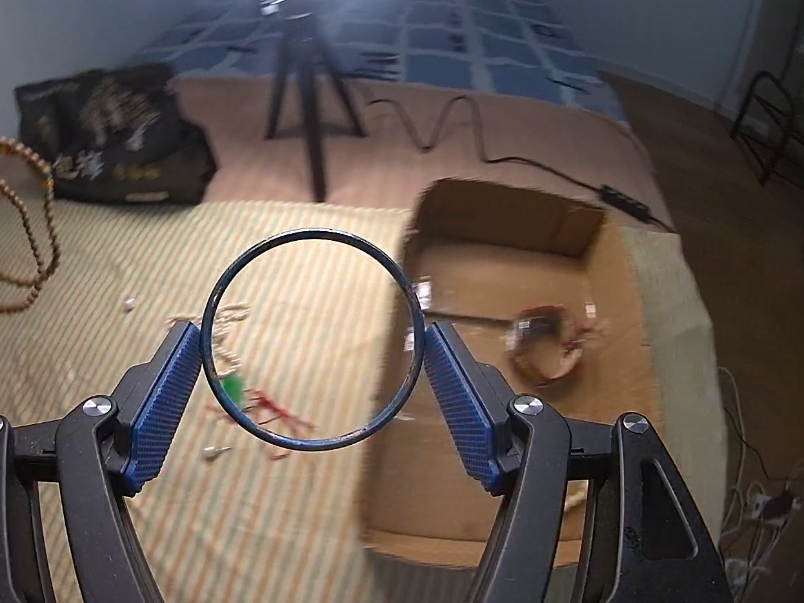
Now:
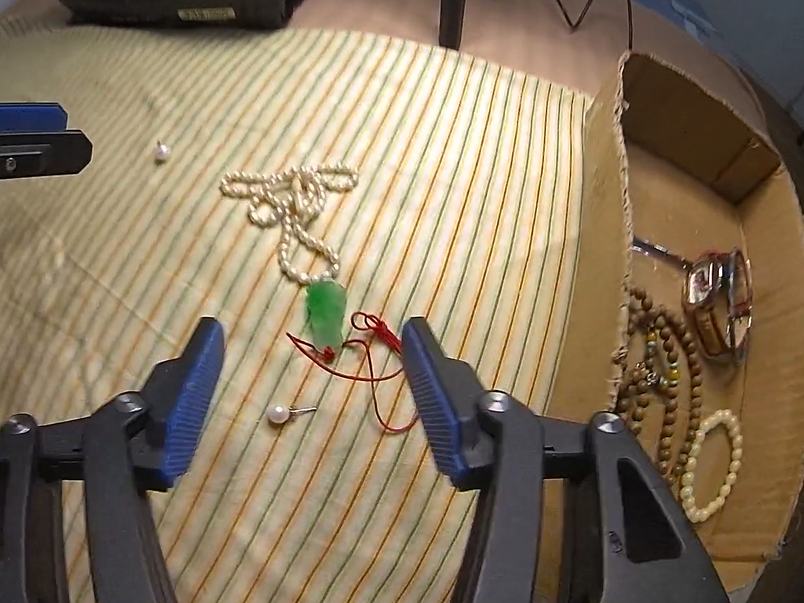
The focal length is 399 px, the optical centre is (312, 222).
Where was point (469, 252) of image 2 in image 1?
[320, 347]
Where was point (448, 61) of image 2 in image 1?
[313, 212]
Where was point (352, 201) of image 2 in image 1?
[245, 325]
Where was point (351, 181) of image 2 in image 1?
[245, 313]
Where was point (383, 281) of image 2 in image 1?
[265, 372]
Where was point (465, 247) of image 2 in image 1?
[318, 345]
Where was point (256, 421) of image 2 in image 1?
[198, 457]
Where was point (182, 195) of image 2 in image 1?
[144, 332]
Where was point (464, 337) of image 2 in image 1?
[316, 402]
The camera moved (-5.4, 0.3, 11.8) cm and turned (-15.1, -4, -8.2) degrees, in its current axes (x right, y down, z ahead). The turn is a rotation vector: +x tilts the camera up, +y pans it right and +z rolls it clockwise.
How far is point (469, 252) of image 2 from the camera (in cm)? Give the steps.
Match in image 1: (320, 347)
Lens distortion: too large to triangulate
Estimated depth: about 17.1 cm
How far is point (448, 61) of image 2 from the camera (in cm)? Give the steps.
Match in image 1: (313, 212)
Lens distortion: too large to triangulate
Estimated depth: about 23.4 cm
